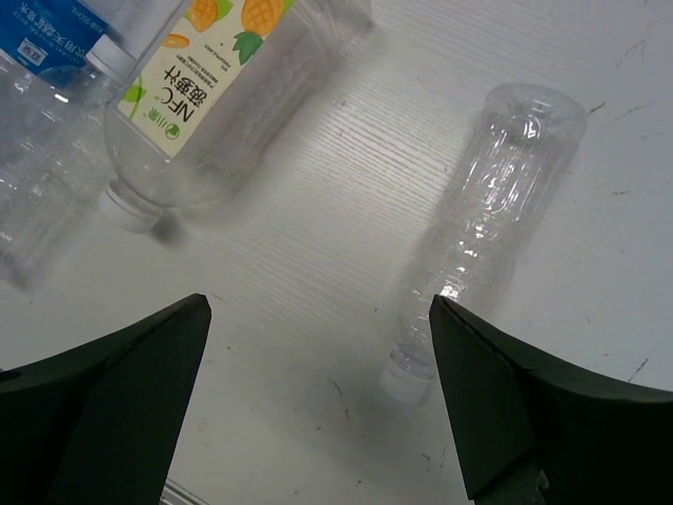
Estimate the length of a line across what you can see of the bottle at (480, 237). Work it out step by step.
Physical span: about 23.8 cm
Edge pixels: (408, 402), (547, 88)
Apparent span = sqrt((547 - 408)^2 + (402 - 88)^2) = 343 px
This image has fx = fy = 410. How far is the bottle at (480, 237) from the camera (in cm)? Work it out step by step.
Distance = focal length * physical span / apparent span = 410 * 23.8 / 343 = 28.4 cm
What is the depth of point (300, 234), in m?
0.316
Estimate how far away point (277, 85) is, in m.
0.268
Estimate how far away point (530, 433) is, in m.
0.076
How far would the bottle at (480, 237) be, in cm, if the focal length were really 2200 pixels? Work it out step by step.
Distance = focal length * physical span / apparent span = 2200 * 23.8 / 343 = 152.7 cm
